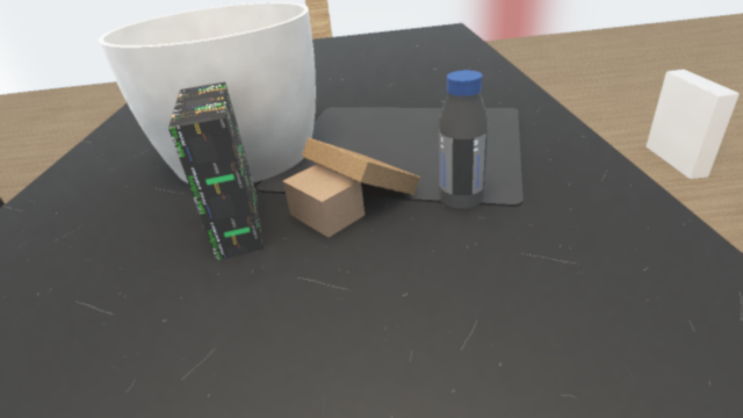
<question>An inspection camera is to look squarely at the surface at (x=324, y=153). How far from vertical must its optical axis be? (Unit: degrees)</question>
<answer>55</answer>
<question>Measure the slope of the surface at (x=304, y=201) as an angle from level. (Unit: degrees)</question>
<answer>90</answer>
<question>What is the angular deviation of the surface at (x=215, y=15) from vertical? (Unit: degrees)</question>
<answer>0</answer>
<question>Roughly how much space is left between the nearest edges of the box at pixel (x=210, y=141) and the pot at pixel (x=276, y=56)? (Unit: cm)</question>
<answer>0.7</answer>
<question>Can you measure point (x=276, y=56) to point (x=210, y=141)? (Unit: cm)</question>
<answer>14.7</answer>
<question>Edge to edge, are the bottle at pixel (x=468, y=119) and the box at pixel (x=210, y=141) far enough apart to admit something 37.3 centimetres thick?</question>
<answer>No.</answer>
